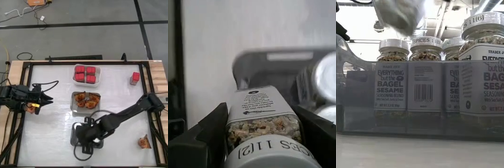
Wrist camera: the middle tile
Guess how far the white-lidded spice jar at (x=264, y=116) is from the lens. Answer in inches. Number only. 3
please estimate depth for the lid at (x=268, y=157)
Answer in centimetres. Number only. 6
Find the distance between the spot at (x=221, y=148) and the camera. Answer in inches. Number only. 3
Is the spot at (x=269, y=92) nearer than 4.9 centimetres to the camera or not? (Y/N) N
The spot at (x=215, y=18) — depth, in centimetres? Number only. 30
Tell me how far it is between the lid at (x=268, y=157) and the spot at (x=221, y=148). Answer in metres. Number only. 0.03
